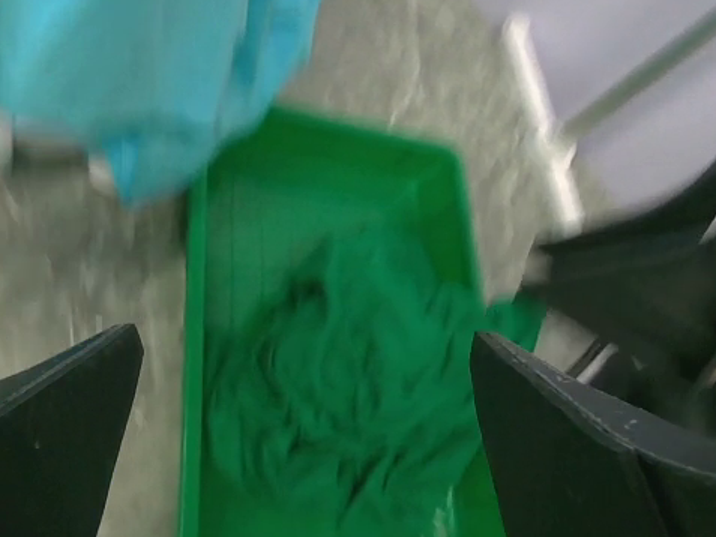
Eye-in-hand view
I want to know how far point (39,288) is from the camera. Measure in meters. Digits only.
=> 0.390
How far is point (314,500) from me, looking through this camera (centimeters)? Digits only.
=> 38.7
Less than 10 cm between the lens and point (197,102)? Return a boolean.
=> False
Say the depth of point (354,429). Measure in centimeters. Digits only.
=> 40.5
